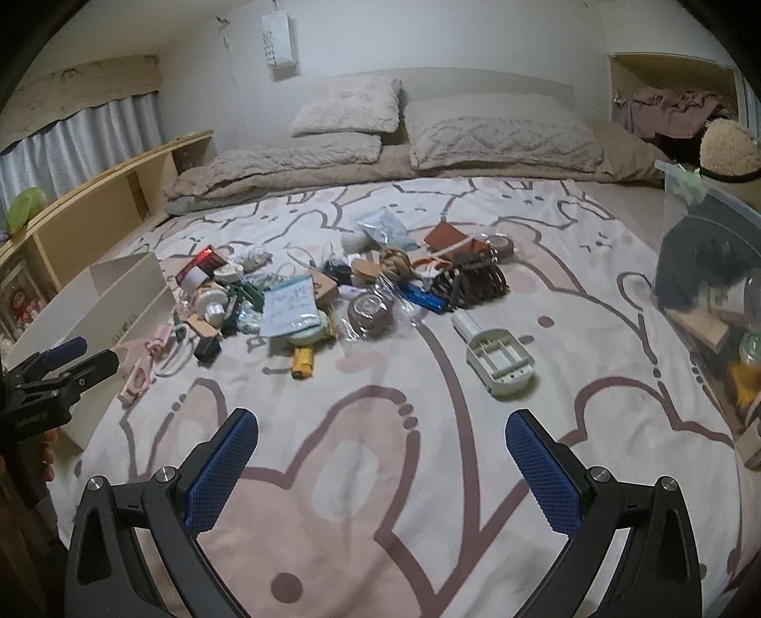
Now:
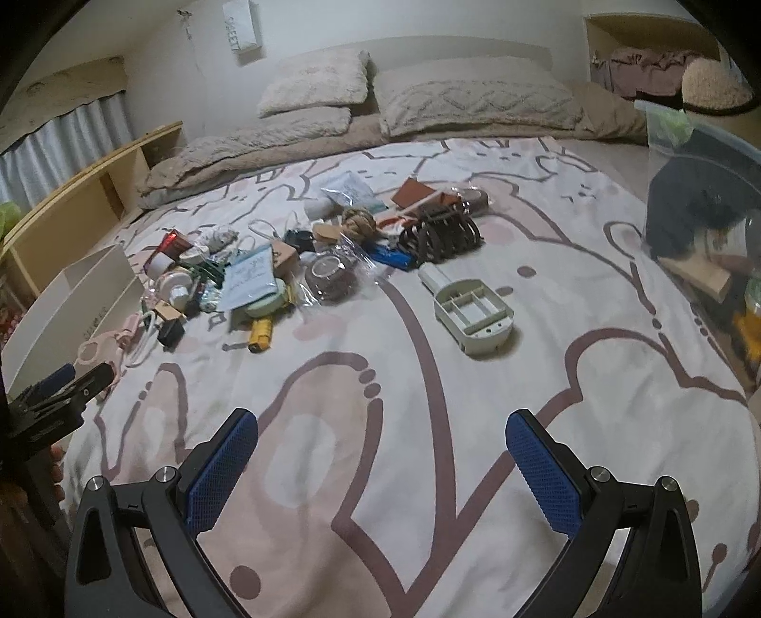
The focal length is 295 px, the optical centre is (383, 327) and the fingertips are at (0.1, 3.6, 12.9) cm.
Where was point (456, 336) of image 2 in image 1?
[484, 380]
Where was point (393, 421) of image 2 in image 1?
[428, 451]
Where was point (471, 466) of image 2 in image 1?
[494, 489]
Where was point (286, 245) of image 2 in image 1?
[326, 277]
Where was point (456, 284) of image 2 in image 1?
[486, 332]
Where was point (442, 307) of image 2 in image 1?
[473, 353]
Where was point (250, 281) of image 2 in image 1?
[293, 310]
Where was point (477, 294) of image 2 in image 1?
[503, 342]
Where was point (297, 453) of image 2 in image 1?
[343, 474]
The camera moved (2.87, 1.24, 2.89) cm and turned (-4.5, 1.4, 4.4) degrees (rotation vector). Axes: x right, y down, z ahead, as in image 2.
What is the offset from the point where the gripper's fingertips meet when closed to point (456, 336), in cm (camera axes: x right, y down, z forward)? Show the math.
In image 1: (484, 380)
Lens distortion: too large to triangulate
Depth by eye: about 21.4 cm
Right of the camera = (x - centre x) * depth / focal length = (456 - 383) * 21.4 / 295 = 5.3 cm
Down from the camera = (y - centre y) * depth / focal length = (336 - 327) * 21.4 / 295 = 0.7 cm
From the fingertips = (right, down, depth) - fingertips = (5.3, 0.7, 21.4) - (0.1, 3.6, 12.9) = (5.2, -2.9, 8.5) cm
Is that point where the fingertips would close? no
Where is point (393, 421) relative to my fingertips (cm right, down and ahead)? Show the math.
In image 1: (428, 451)
Lens distortion: too large to triangulate
Depth by eye: about 18.1 cm
Right of the camera: about 0.6 cm
Down from the camera: about 6.0 cm
From the fingertips = (right, down, depth) - fingertips = (0.6, 6.0, 18.1) - (0.1, 3.6, 12.9) = (0.5, 2.4, 5.2) cm
Is that point where the fingertips would close? no
